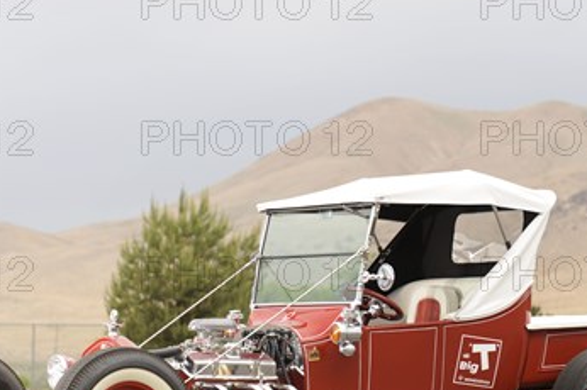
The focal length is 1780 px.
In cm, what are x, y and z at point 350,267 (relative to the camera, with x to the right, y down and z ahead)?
(47, 60, 1475)

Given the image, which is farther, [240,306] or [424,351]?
[240,306]

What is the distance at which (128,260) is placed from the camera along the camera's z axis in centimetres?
4479

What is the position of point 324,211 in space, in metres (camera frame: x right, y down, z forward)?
(0.27, 0.14, 15.23)

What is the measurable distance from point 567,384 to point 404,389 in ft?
4.48

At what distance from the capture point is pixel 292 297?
15.3 m

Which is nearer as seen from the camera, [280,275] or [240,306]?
[280,275]

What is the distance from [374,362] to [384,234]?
5.76 ft

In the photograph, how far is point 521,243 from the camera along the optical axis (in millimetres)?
15605

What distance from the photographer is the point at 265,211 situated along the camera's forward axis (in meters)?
15.8

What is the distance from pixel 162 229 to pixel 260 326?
3078 cm

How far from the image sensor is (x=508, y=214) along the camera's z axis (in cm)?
1585

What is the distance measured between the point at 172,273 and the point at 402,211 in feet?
95.0

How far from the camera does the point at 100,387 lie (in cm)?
1264

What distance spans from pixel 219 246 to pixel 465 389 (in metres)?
30.3

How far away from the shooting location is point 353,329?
14.0 m

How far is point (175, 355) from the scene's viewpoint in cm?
1454

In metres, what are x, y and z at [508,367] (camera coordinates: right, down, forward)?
(1.81, 1.45, 15.03)

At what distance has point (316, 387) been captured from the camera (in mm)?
13938

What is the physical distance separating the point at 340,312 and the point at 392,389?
2.47ft

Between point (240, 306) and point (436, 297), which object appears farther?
point (240, 306)
